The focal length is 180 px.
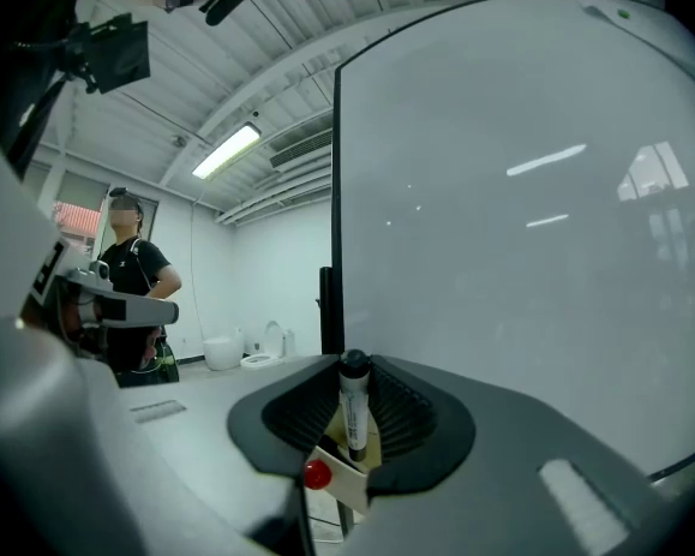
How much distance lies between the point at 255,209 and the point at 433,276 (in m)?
3.105

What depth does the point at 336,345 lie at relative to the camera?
0.267m

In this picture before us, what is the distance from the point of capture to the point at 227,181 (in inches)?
90.83

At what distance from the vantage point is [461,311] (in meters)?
0.165

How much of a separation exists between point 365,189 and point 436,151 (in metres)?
0.109

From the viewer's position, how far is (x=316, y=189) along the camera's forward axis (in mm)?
2366

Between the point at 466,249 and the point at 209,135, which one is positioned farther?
the point at 209,135

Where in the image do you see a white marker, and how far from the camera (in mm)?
[353, 406], 101 mm

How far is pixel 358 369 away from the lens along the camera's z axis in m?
0.095

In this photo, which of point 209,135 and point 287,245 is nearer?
point 209,135

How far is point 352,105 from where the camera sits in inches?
10.76

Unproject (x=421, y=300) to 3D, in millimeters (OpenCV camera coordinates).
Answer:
(83, 26, 193)

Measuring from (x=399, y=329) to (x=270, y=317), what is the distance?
9.470 feet

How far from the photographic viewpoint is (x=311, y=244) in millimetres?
2495

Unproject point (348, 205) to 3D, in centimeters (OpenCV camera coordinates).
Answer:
(0.1, -11.0, 26.5)

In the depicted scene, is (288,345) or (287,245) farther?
(287,245)

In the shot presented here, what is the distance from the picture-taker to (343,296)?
0.868 ft

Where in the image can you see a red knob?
(317, 476)

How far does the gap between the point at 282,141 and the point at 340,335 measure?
232.8 centimetres
